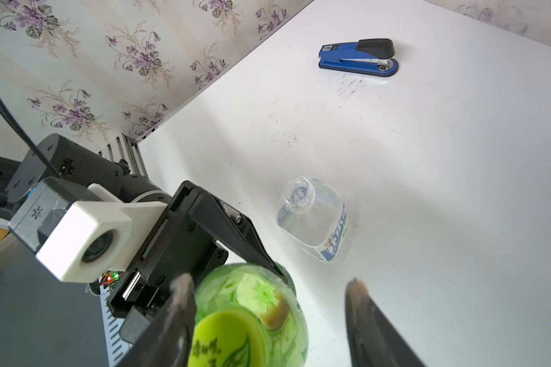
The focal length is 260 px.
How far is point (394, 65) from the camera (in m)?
0.502
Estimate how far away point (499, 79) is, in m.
0.427
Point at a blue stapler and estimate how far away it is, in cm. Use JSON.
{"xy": [365, 57], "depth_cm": 50.1}
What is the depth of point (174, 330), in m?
0.076
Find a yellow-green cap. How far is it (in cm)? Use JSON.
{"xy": [226, 356], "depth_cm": 9.2}
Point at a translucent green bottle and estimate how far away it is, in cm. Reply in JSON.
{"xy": [250, 345], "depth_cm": 9.5}
